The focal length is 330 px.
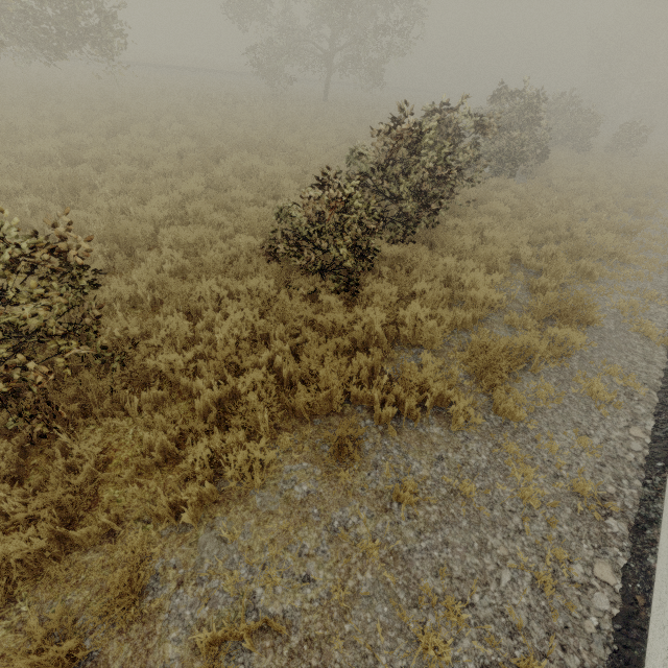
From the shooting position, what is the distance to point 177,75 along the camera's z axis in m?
28.9

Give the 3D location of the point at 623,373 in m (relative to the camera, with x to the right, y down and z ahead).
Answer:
(4.95, 0.67, 5.71)

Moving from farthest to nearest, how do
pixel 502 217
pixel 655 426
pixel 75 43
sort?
pixel 75 43 → pixel 502 217 → pixel 655 426

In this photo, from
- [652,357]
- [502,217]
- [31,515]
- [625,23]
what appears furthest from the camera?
[625,23]

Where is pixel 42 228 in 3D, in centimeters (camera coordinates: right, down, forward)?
(-609, -221, 698)

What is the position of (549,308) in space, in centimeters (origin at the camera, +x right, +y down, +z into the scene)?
(415, -49, 643)

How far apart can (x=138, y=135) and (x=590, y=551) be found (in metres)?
17.3

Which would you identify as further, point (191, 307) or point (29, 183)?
point (29, 183)

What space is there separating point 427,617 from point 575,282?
8.27m

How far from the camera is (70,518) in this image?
3250 millimetres

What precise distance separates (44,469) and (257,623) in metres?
2.71

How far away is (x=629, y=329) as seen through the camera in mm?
6695

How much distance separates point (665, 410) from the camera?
4996mm

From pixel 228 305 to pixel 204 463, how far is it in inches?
113

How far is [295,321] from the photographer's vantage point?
213 inches

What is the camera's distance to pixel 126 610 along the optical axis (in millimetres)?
2684

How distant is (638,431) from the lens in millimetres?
4711

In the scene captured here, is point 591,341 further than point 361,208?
Yes

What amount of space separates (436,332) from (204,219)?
6163 millimetres

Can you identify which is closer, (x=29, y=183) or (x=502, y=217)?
(x=29, y=183)

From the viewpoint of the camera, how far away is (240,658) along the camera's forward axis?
2535mm

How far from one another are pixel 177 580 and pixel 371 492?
1.94 m

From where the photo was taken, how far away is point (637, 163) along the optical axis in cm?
2281
